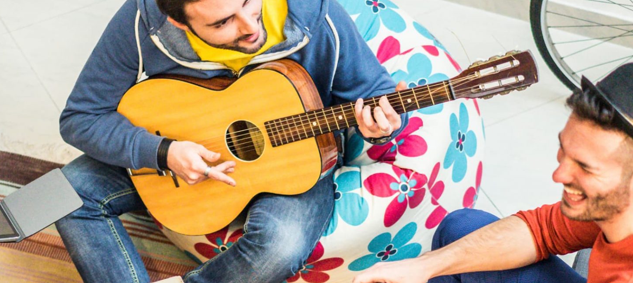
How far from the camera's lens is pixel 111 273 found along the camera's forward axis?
227 centimetres

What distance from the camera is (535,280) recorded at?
200cm

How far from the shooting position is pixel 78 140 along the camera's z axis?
2.32m

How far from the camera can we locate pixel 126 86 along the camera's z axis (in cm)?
234

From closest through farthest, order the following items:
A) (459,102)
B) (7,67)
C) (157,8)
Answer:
(157,8)
(459,102)
(7,67)

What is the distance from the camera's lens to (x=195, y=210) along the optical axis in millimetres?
2317

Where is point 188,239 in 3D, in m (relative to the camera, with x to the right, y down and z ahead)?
(-0.35, 0.27, 2.42)

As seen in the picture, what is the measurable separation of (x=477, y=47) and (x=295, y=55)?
1.27 metres

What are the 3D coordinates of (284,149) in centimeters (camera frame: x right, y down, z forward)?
(-8, 2, 222)

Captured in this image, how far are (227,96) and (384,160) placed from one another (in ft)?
1.63

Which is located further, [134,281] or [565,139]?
[134,281]

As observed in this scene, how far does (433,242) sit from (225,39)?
2.32 ft

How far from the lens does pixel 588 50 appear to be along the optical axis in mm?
3389

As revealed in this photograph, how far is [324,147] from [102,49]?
0.63m

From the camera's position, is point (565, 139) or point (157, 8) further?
point (157, 8)

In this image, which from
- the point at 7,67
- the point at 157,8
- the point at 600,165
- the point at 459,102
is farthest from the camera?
the point at 7,67

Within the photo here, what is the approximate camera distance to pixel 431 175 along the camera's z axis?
2450 millimetres

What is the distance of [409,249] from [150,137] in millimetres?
783

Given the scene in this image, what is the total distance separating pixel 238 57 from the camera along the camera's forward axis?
7.22 ft

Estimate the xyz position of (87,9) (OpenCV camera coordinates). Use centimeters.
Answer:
(-86, -50, 335)

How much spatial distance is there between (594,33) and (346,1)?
116 cm

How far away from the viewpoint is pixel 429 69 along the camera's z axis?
261 cm

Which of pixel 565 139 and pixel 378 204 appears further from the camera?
pixel 378 204
